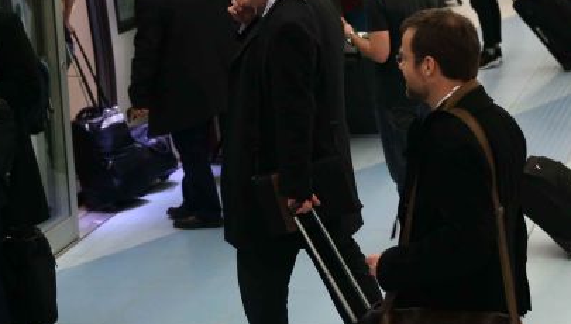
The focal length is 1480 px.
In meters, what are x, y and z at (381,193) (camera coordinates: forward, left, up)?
(8.28, -0.54, -0.18)

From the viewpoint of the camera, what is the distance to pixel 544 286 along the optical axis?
6.62 metres

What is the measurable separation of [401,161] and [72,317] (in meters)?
1.69

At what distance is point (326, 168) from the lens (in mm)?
5183

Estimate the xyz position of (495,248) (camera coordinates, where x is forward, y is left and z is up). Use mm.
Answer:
(3576, -509, -211)

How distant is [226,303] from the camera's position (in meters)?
6.74

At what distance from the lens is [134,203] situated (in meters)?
8.46

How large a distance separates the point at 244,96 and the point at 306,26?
332mm

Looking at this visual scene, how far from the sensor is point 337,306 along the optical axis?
4.94 metres

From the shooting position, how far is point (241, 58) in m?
5.22

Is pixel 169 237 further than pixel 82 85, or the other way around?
pixel 82 85

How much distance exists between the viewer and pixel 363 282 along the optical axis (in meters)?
5.51

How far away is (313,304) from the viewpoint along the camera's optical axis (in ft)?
21.6

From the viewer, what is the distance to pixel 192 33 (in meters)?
7.60

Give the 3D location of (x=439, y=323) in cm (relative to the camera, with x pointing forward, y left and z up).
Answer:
(366, -38, -40)

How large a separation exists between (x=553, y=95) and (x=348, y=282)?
5389 millimetres

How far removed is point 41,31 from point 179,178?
64.5 inches

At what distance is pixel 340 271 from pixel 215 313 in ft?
4.86

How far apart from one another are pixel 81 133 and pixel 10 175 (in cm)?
292
